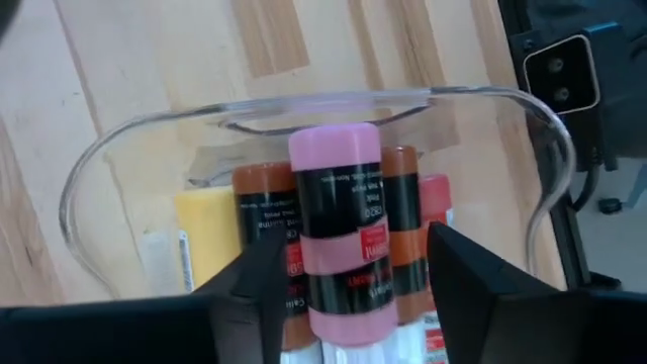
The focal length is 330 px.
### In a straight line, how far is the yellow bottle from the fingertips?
7.9 cm.

